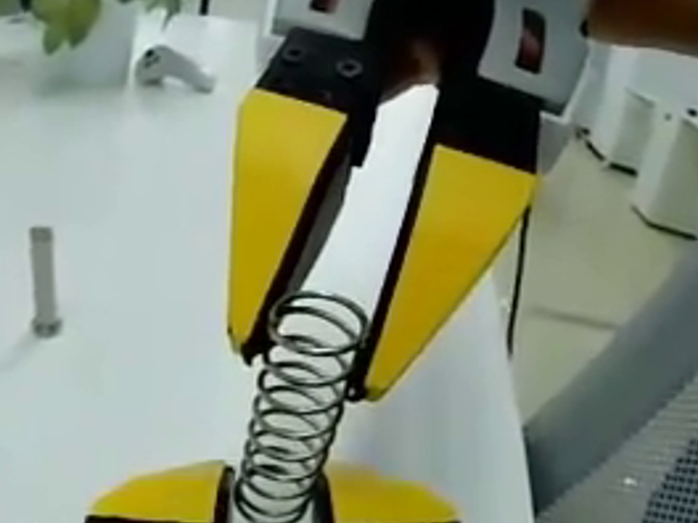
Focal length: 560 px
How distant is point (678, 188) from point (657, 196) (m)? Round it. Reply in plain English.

Between point (657, 196) and point (678, 188), the distance is 0.17 m.

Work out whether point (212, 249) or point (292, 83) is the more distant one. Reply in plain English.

Of point (212, 249) and point (292, 83), the camera is farther from point (212, 249).

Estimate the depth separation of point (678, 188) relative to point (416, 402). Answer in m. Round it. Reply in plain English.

Depth-wise, point (678, 188) exceeds point (416, 402) by 3.10 m.

